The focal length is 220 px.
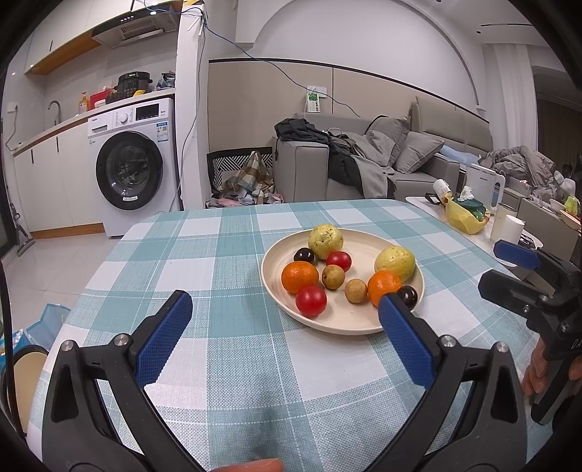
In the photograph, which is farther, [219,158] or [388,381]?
[219,158]

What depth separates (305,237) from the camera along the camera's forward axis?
0.382 metres

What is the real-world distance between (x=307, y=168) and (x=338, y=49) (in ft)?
4.627

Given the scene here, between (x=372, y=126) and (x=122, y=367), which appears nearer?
(x=122, y=367)

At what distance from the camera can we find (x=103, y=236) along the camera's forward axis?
4.698 feet

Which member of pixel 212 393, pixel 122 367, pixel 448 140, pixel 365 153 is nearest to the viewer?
pixel 122 367

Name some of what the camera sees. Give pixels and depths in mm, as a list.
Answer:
- table (204, 254): 368 mm
- washing machine (135, 163): 1220 mm
- sofa (410, 183): 1457 mm
- cream plate (364, 323): 235 mm

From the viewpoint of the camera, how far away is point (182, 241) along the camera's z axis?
0.406 m

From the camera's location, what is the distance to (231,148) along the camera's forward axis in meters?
1.846

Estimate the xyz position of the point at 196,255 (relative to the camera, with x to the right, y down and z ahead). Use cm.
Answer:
(-15.4, 4.8, 36.8)

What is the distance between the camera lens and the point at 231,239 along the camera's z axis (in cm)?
42.2

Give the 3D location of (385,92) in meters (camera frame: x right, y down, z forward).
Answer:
(1.066, -1.431, 1.884)

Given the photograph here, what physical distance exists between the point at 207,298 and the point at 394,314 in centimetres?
25.0

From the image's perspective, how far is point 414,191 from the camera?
1491mm

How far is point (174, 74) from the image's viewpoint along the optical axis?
104.6cm

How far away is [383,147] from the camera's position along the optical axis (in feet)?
5.191

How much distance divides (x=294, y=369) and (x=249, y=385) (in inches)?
1.82

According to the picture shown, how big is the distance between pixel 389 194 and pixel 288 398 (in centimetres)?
157.9
